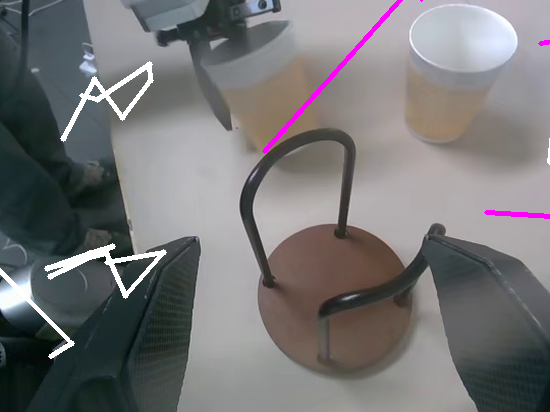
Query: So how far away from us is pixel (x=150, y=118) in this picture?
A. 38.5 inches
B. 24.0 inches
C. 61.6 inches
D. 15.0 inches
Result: D
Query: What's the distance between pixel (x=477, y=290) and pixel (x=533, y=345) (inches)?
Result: 0.6 inches.
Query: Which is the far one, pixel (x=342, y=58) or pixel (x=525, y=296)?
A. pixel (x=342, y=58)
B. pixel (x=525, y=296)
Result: A
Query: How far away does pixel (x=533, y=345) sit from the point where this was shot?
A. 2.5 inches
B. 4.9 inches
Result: A
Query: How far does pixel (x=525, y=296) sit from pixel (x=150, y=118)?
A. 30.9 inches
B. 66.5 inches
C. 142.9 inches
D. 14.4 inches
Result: D
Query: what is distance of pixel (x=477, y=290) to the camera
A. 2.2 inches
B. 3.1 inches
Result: B
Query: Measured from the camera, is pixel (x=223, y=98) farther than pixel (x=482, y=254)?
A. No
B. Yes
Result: B
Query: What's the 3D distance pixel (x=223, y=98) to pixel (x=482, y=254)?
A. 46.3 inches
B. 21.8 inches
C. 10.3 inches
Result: C
